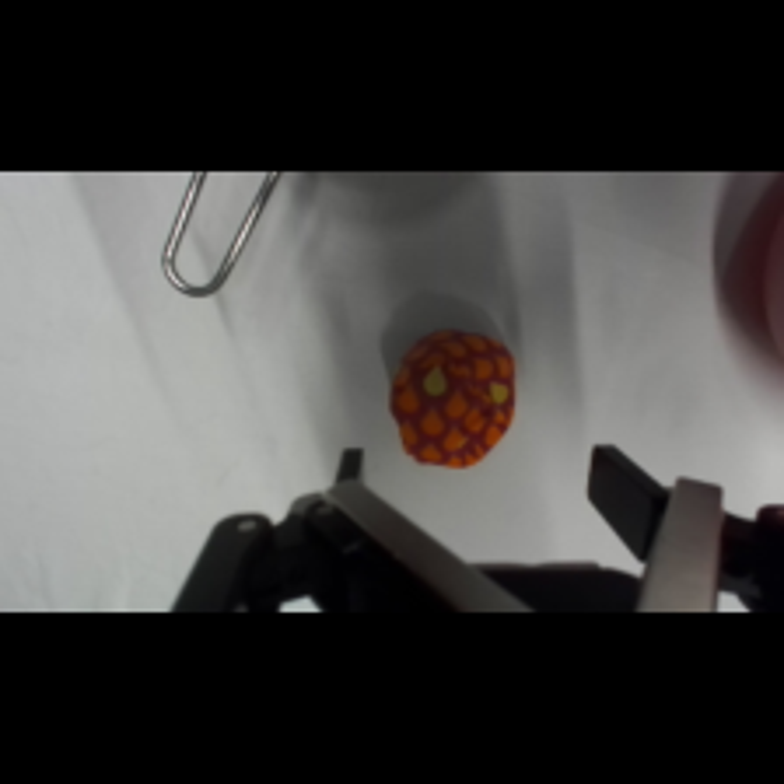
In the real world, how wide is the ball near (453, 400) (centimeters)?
6.2 cm
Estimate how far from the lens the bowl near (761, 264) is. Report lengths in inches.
8.6 in
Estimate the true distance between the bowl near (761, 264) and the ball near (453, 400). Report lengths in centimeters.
18.0 cm
